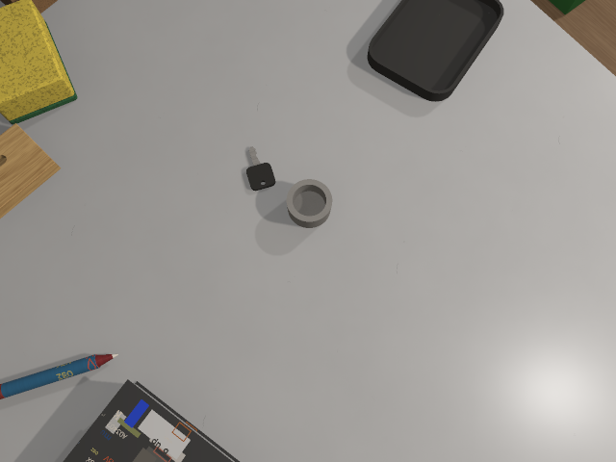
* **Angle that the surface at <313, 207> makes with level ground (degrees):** 0
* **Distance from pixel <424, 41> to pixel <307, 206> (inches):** 7.7
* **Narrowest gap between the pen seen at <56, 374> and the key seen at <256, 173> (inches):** 6.5
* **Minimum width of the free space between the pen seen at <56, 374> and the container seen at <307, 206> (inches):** 6.6
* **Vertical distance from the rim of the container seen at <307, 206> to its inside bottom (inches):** 0.5
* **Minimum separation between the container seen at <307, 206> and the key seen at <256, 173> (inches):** 0.7
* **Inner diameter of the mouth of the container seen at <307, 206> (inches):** 1.1
